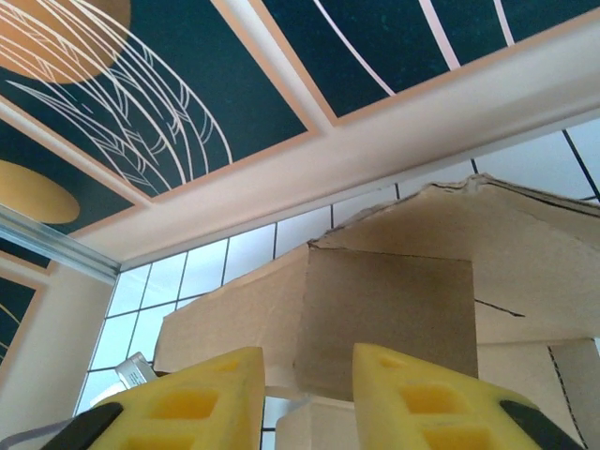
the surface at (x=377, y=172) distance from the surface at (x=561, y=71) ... 0.24 m.
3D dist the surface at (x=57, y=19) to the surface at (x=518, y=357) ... 0.54 m.
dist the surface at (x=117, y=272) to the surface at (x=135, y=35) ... 0.58 m.
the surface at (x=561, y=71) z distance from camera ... 0.40 m.
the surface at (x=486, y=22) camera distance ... 0.36 m.
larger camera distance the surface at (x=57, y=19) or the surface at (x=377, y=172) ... The surface at (x=377, y=172).
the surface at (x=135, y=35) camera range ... 0.39 m.
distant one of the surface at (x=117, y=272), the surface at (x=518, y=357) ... The surface at (x=117, y=272).
